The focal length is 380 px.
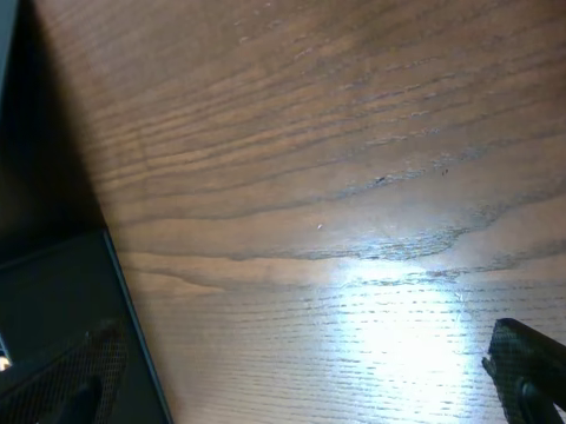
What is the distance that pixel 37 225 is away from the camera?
25.1 centimetres

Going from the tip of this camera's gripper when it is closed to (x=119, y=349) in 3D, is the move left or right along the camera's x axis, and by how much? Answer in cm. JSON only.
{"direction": "left", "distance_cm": 4.6}

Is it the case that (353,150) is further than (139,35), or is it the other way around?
(139,35)

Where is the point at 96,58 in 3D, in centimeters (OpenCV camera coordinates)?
(-11.3, -9.3, 23.6)

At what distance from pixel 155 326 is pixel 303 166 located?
0.174m

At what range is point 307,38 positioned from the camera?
0.173 meters

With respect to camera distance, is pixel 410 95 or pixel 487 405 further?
pixel 487 405

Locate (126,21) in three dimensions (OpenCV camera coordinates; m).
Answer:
(-0.087, -0.107, 0.218)

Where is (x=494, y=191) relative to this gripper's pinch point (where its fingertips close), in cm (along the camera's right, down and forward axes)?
(8.3, -4.3, 6.0)

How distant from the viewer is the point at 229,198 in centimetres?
22.0

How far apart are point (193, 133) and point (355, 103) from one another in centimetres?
9.5

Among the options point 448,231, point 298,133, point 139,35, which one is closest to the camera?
point 448,231

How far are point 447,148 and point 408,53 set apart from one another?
1.69 inches

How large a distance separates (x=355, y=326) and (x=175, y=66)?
172 mm

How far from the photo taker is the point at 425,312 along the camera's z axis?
184 millimetres

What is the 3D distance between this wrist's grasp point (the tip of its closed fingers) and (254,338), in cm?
15.5

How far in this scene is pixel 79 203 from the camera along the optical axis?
0.281 m

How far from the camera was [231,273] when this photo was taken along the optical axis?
0.235 meters

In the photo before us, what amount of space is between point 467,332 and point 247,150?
143 mm

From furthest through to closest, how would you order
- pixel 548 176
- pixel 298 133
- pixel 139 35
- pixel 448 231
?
pixel 139 35, pixel 298 133, pixel 448 231, pixel 548 176

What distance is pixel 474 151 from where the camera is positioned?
15.4cm

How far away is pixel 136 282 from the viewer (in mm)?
279

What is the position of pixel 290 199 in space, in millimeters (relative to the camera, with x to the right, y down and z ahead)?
(4, -7, 201)

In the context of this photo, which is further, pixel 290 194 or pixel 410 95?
pixel 290 194

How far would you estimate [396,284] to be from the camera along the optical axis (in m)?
0.187

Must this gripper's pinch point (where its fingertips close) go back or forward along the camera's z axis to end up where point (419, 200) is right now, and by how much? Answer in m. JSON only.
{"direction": "forward", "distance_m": 0.076}

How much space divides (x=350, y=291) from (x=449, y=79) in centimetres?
11.2
